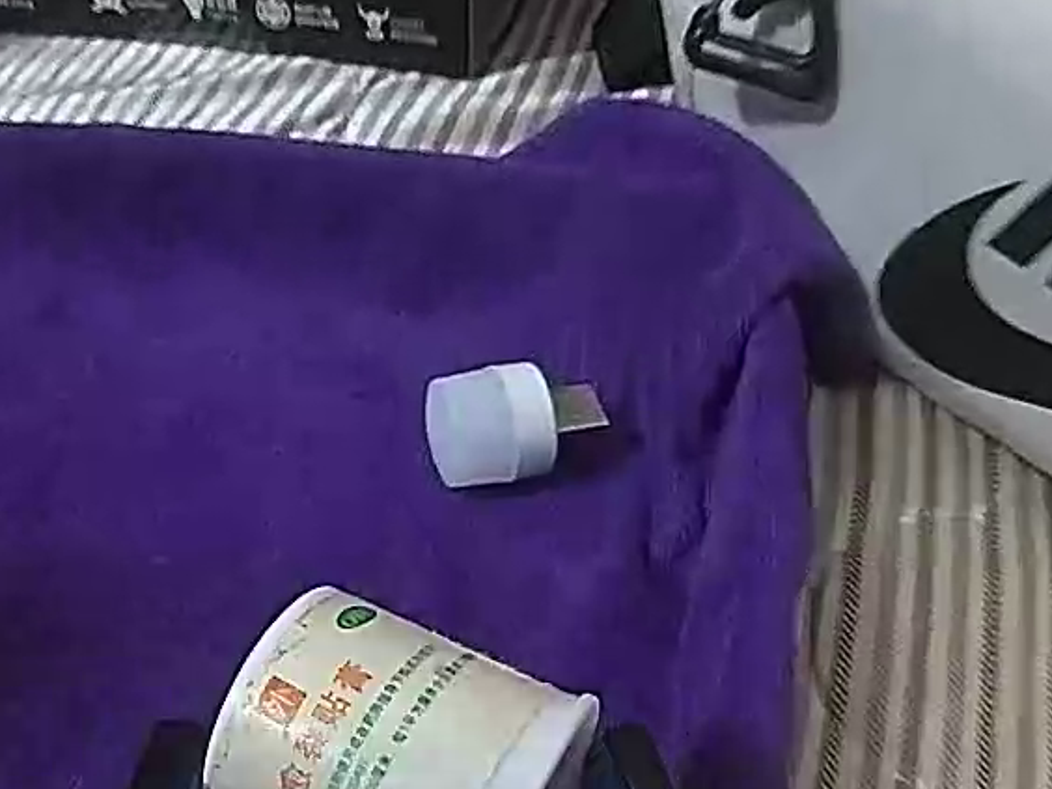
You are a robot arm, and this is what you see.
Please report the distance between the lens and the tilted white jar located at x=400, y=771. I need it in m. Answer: About 0.100 meters from the camera.
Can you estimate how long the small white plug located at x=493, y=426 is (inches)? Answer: My estimate is 1.4 inches.
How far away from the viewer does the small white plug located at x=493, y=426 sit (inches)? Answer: It's roughly 8.7 inches from the lens.
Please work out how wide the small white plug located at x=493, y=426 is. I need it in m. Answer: It measures about 0.024 meters.
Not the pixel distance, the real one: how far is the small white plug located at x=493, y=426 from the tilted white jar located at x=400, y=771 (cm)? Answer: Straight line: 12.6 centimeters.
